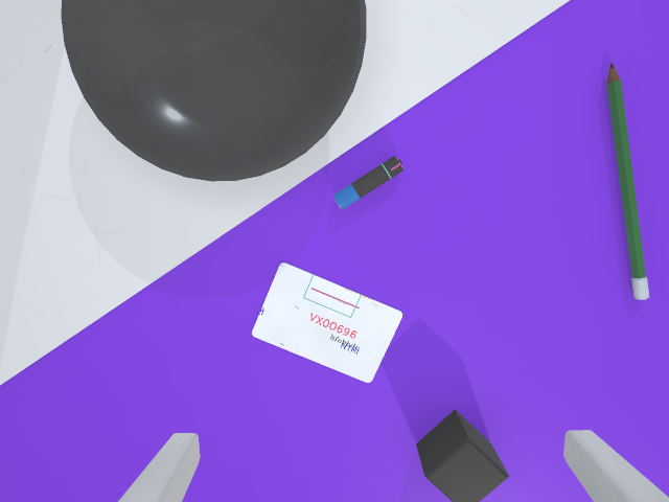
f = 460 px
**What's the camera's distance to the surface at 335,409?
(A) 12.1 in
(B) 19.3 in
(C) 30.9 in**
A

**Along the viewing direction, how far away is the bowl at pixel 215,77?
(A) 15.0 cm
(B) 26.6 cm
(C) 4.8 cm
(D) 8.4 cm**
B

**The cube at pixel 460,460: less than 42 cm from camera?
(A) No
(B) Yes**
B

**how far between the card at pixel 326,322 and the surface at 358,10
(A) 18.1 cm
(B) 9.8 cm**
A

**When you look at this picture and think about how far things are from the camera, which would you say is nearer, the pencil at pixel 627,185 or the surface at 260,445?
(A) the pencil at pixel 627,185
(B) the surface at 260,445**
A

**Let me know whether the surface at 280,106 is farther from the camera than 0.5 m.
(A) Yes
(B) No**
B

